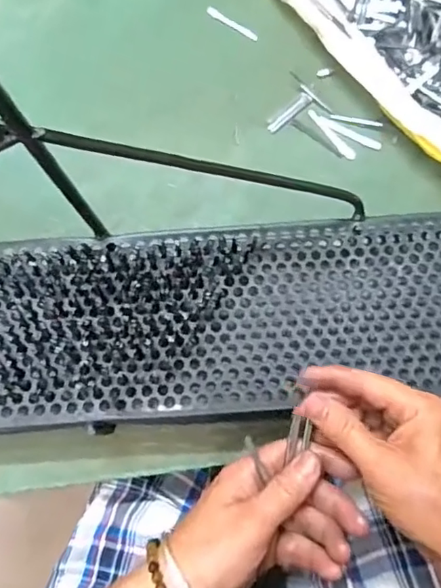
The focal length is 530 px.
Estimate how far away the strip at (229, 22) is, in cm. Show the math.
Endpoints: (206, 8), (257, 39)
Real size ≈ 6.7 cm
Size in pixels = sqrt((257 - 206)^2 + (39 - 8)^2) = 60 px
Distance = focal length * real size / size in pixels = 530 * 6.7 / 60 = 59.2 cm
